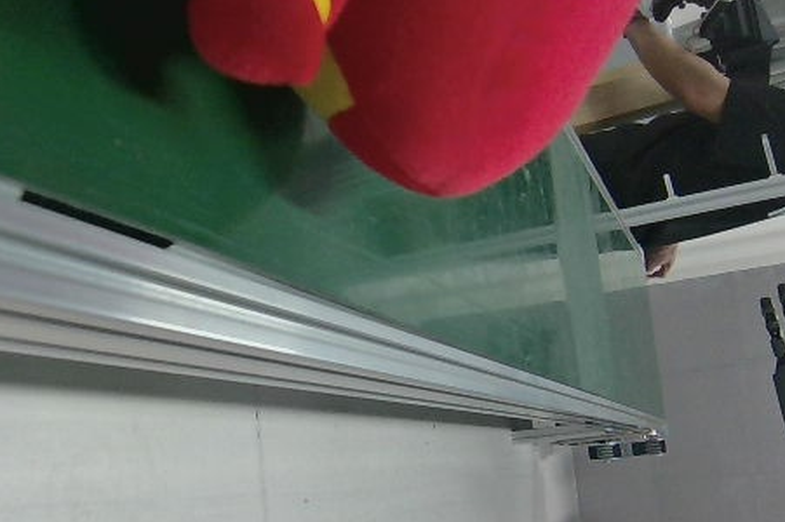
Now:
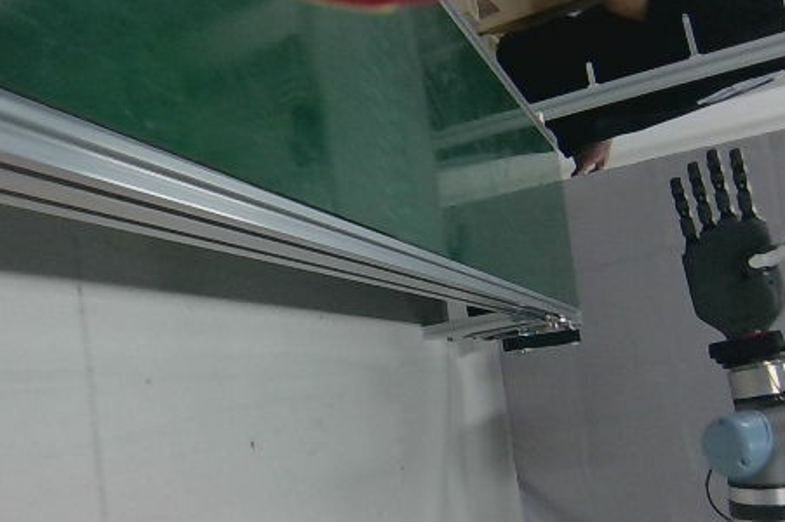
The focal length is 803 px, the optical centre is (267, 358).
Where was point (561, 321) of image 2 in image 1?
[651, 434]
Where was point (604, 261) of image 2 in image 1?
[682, 370]
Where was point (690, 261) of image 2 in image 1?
[781, 381]
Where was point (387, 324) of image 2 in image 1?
[485, 431]
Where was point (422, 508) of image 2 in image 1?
out of view
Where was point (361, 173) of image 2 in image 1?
[539, 323]
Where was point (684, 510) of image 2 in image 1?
out of view
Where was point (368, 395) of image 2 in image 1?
[470, 504]
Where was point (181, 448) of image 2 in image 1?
out of view
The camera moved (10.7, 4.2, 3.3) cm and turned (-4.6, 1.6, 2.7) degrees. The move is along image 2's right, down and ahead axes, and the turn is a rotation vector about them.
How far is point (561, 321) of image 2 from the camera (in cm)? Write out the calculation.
Same point in image 1: (651, 434)
Lens distortion: small
Without the rotation = (651, 434) rotated by (4.6, -1.6, -2.7) degrees = (624, 351)
Shift in x = 624 - 561 = 63 px
Pixels from centre = 624 - 267 = 357 px
Depth = (focal length * move right - pixels from centre * move ahead) / shift = (803 * 10.7 - 357 * 3.3) / 63 = (8592.1 - 1178.1) / 63 = 7414 / 63 = 117.7 cm
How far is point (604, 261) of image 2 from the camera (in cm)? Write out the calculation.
Same point in image 1: (682, 370)
Lens distortion: small
Without the rotation = (682, 370) rotated by (4.6, -1.6, -2.7) degrees = (654, 287)
Shift in x = 654 - 604 = 50 px
Pixels from centre = 654 - 267 = 387 px
Depth = (focal length * move right - pixels from centre * move ahead) / shift = (803 * 10.7 - 387 * 3.3) / 50 = (8592.1 - 1277.1) / 50 = 7315 / 50 = 146.3 cm
